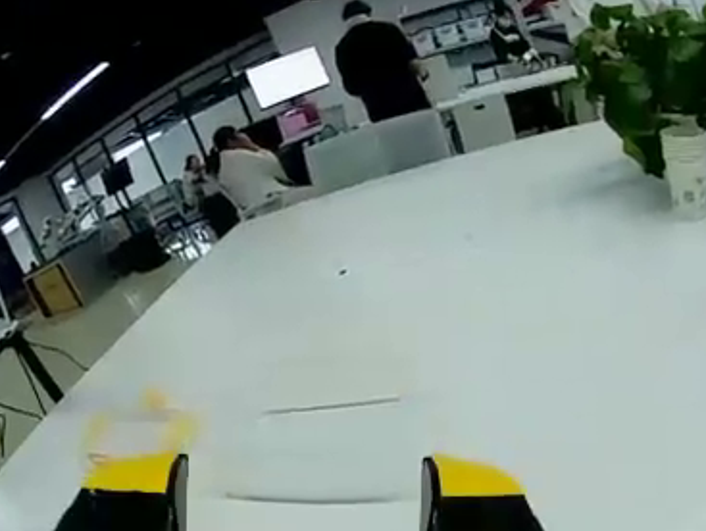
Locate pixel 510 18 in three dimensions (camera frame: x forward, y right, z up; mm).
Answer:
(3769, 1898, 2782)

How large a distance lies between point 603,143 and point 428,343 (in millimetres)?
675

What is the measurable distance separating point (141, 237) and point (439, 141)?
4306 mm

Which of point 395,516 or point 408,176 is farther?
point 408,176

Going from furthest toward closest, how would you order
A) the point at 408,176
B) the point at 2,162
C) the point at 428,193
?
1. the point at 2,162
2. the point at 408,176
3. the point at 428,193

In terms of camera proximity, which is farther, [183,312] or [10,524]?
[183,312]

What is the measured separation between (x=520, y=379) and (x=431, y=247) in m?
0.318

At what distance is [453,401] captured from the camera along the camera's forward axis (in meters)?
0.332

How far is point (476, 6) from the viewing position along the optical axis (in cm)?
389.5

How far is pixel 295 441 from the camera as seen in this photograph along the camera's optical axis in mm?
348

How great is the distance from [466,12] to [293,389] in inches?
193.40

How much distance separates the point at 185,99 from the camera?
4.741 m

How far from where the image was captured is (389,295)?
531mm

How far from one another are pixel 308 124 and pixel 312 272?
269.3cm

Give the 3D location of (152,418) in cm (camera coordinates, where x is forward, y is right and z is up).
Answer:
(44.2, -24.7, -19.6)

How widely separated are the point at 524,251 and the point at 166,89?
5472 mm

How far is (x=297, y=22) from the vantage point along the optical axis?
434.7 cm

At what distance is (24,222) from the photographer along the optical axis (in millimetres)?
4420

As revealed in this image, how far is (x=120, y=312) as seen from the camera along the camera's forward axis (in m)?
3.261

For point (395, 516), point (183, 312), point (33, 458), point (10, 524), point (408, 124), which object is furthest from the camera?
point (408, 124)

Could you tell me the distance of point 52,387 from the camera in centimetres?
76.1

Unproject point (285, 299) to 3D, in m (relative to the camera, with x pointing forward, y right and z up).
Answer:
(0.627, -0.105, -0.053)

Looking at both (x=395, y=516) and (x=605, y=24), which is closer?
(x=395, y=516)
